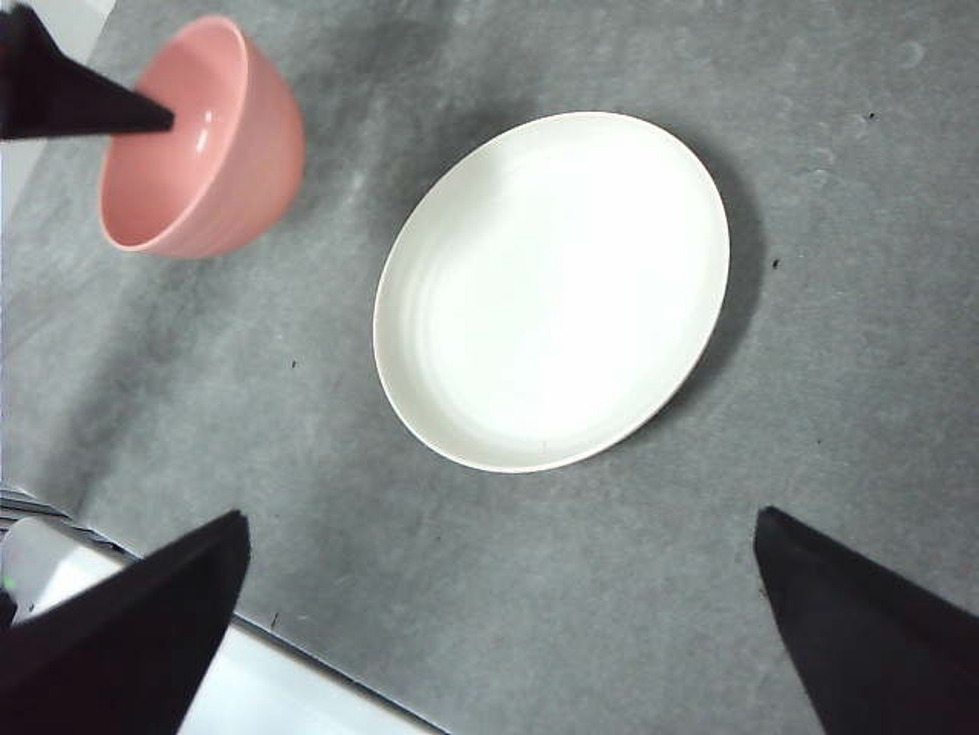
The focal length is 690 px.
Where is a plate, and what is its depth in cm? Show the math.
Pixel: (552, 284)
Opposite edges: (412, 431), (690, 153)
Size in the image = sqrt((690 - 412)^2 + (431 - 153)^2) = 393 px
True size ≈ 19.7 cm
Depth = focal length * true size / size in the image = 690 * 19.7 / 393 = 34.6 cm
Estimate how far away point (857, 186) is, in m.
0.318
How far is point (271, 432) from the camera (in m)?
0.445
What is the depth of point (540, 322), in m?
0.368
